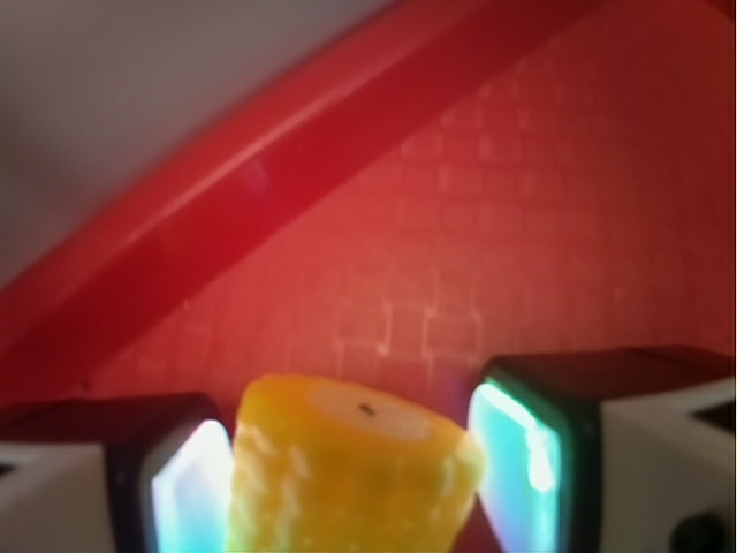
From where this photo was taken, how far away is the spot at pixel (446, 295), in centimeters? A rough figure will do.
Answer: From the lens, the spot at pixel (446, 295) is about 7 cm away.
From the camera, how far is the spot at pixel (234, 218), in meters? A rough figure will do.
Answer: The spot at pixel (234, 218) is at a depth of 0.07 m.
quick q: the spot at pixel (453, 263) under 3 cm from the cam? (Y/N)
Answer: N.
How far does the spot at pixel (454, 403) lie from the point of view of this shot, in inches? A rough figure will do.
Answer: The camera is separated from the spot at pixel (454, 403) by 3 in.
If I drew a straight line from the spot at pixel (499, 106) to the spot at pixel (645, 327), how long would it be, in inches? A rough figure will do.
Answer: Going straight from the spot at pixel (499, 106) to the spot at pixel (645, 327) covers 2 in.
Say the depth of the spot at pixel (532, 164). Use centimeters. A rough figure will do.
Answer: From where the picture was taken, the spot at pixel (532, 164) is about 8 cm away.
